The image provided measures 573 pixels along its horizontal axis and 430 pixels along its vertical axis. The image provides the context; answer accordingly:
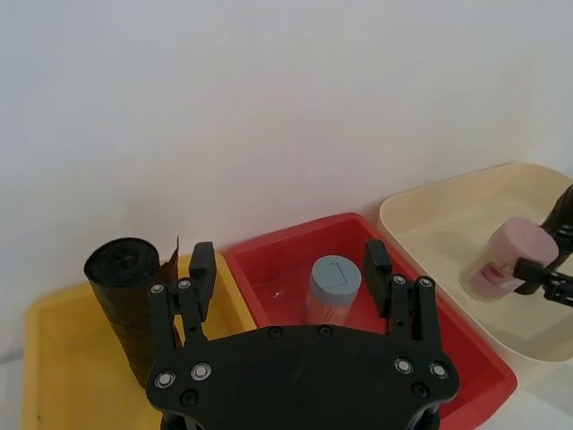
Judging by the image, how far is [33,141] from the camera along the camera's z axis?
0.801 ft

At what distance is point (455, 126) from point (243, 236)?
305 millimetres

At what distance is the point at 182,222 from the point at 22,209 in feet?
0.413

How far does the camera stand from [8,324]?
31.8 centimetres

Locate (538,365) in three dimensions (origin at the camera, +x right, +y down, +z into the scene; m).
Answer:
(0.217, 0.135, 0.303)

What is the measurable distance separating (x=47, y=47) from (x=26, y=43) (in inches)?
0.40

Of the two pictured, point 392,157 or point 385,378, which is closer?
point 385,378

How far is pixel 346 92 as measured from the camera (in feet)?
1.132

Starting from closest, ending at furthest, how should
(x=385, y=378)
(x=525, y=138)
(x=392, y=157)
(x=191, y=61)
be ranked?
(x=385, y=378)
(x=191, y=61)
(x=392, y=157)
(x=525, y=138)

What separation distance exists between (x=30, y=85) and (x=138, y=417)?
27.3cm

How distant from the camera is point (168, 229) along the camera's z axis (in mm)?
340

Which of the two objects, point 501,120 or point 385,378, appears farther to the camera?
point 501,120

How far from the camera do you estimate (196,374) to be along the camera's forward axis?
0.104 meters

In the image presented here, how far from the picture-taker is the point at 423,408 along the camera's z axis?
0.096m

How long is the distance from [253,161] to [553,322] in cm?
41.2

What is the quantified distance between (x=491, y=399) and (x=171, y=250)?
1.022 ft

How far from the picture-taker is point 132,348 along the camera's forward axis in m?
0.264

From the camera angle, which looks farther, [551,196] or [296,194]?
[551,196]

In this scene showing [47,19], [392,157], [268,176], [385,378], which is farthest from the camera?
[392,157]

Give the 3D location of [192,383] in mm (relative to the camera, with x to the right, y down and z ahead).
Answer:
(-28, 50, 101)

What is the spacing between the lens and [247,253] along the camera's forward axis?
14.91 inches

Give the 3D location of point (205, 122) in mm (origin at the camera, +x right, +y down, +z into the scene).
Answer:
(-70, -73, 296)

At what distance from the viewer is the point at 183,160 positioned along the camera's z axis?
1.007ft
